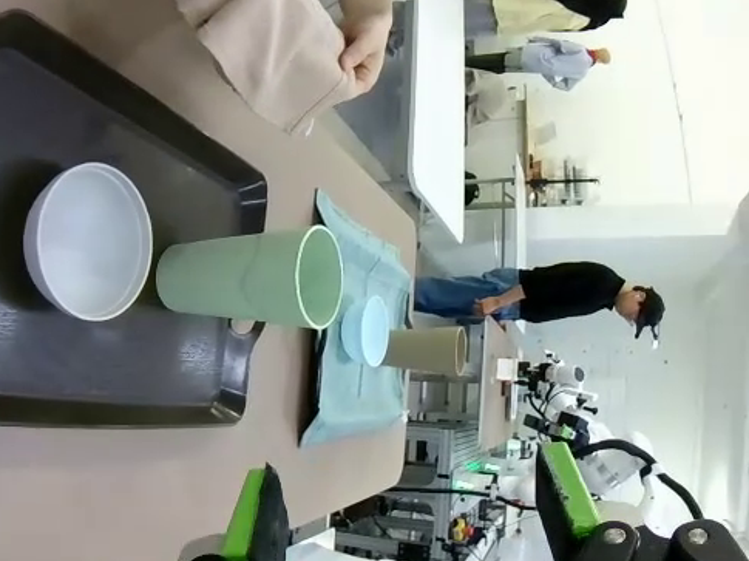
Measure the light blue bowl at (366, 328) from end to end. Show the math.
Actual span ≈ 11.2 cm
Edges: (366, 299), (366, 363)
Span in the image = 363 − 299 = 64 px
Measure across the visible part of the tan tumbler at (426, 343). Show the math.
Actual span ≈ 7.9 cm
Edges: (423, 371), (429, 329)
Span in the image = √((429 − 423)² + (371 − 329)²) = 42 px
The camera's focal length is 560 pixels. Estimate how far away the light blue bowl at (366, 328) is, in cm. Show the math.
Distance from the camera = focal length × actual span ÷ span in the image = 560 × 11.2 ÷ 64 = 98.0 cm
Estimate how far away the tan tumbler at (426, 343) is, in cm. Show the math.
Distance from the camera = focal length × actual span ÷ span in the image = 560 × 7.9 ÷ 42 = 105.3 cm
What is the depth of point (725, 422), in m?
4.202
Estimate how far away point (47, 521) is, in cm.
39.8
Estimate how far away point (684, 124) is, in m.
4.018
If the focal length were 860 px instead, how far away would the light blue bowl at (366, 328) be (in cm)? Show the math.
Distance from the camera = focal length × actual span ÷ span in the image = 860 × 11.2 ÷ 64 = 150.5 cm
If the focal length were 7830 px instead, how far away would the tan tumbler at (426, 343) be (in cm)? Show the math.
Distance from the camera = focal length × actual span ÷ span in the image = 7830 × 7.9 ÷ 42 = 1472.8 cm
